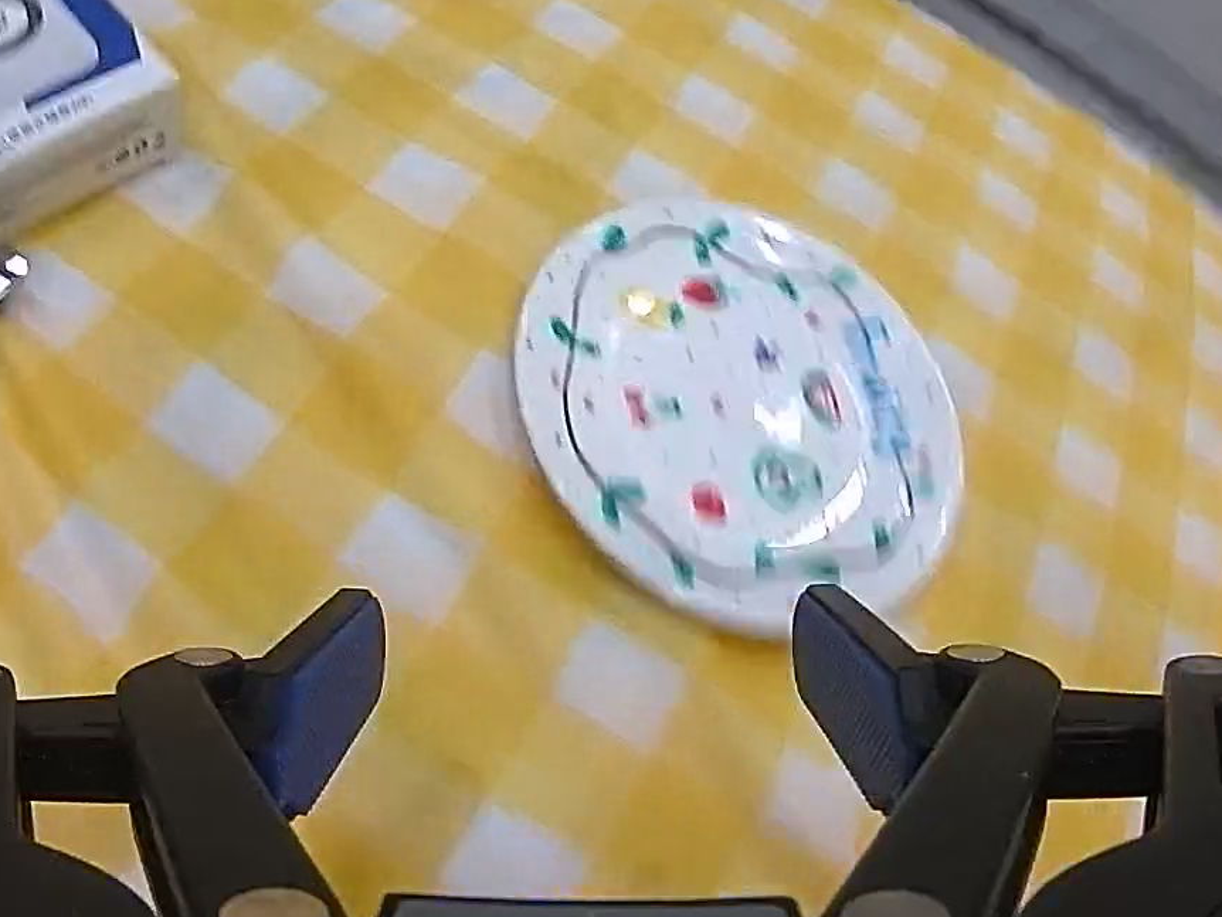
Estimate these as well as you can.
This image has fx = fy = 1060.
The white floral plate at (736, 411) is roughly 15.0 centimetres across.
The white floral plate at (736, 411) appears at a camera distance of 32.1 centimetres.
